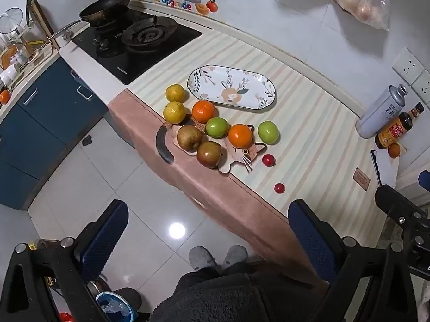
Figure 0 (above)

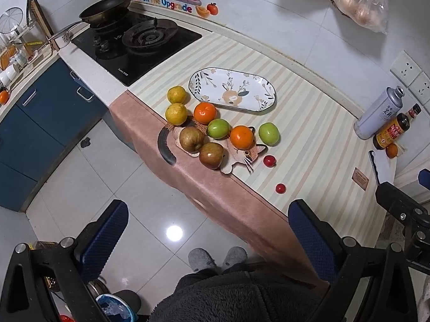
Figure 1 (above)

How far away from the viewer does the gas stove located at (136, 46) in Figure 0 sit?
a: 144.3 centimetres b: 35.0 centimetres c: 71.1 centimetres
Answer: c
